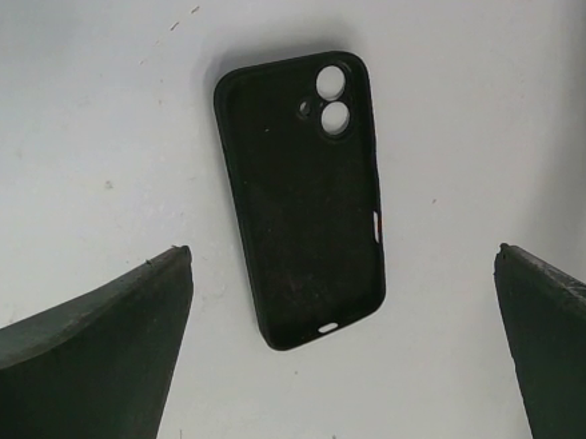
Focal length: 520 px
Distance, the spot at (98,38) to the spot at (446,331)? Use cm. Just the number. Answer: 27.1
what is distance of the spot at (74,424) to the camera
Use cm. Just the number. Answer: 9.1
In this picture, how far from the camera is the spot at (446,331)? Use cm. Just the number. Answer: 34.8
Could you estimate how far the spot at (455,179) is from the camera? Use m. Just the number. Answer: 0.306
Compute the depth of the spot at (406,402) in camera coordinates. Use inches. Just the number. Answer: 14.0
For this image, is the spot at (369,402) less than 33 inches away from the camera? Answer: Yes
